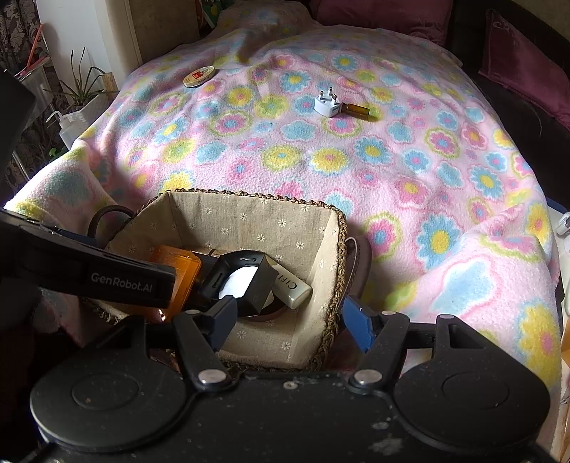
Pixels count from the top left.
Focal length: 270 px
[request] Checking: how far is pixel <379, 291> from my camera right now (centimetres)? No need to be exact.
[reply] About 26 centimetres
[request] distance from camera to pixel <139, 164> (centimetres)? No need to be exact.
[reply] About 35 centimetres
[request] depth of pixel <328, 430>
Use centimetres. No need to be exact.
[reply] About 4 centimetres
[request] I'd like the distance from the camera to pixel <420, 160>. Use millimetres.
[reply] About 361 millimetres
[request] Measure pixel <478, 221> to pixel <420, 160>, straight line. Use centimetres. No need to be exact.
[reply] About 13 centimetres
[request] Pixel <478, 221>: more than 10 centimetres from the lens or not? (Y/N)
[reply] Y
